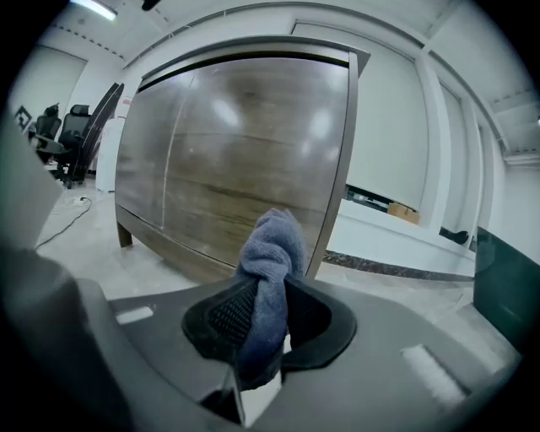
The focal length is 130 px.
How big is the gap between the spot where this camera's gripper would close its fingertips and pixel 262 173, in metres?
0.166

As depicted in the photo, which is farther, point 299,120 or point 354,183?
point 354,183

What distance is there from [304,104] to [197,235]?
0.346 m

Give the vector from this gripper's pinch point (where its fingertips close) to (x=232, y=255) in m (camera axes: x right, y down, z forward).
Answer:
(-0.079, 0.034, 0.145)

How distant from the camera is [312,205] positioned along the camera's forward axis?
210 mm

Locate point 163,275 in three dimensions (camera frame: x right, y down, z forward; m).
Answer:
(-0.323, 0.181, 0.281)

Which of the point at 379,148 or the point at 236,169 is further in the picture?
the point at 379,148

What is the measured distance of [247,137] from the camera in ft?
0.689

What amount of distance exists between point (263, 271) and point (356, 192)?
1.019 meters

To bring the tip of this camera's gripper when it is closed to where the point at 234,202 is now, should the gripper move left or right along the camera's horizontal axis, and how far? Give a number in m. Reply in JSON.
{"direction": "left", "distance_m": 0.067}

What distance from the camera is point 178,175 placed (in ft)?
0.810

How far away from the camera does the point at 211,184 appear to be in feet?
0.773

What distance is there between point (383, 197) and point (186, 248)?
1222 mm

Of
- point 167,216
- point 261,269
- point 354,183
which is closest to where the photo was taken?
point 261,269

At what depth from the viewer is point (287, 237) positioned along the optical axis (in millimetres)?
104

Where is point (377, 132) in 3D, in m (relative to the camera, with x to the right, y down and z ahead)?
(0.808, -0.636, 0.721)

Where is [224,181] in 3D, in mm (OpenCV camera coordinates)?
(-95, -61, 230)

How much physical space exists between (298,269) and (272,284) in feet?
0.087

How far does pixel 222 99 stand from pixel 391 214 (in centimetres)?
110.8

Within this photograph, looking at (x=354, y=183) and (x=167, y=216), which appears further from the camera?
(x=354, y=183)

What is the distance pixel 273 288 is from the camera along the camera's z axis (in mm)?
87

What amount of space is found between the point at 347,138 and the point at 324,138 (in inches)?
1.57

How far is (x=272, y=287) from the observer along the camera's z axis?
8.8 cm

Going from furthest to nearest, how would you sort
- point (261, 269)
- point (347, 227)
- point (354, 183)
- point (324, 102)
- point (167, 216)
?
point (354, 183)
point (347, 227)
point (167, 216)
point (324, 102)
point (261, 269)

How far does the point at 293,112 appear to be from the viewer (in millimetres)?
190

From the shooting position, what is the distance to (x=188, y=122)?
22.3cm

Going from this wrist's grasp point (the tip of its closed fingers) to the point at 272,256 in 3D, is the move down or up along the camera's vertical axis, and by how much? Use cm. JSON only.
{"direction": "up", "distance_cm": 1.9}
